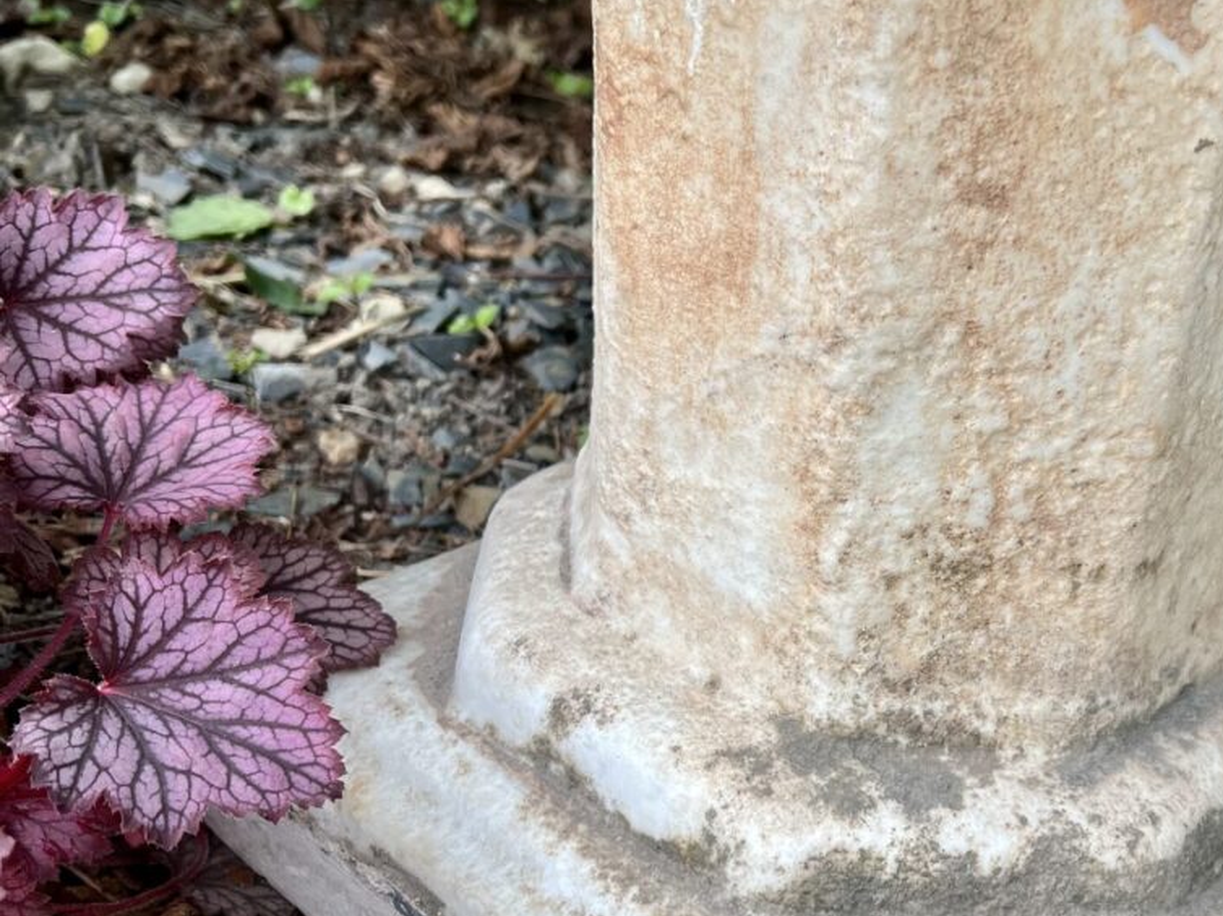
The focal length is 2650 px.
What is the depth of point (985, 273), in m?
0.68
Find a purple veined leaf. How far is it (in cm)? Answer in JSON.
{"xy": [185, 699], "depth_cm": 70.6}
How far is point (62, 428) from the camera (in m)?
0.76
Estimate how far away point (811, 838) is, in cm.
72.2
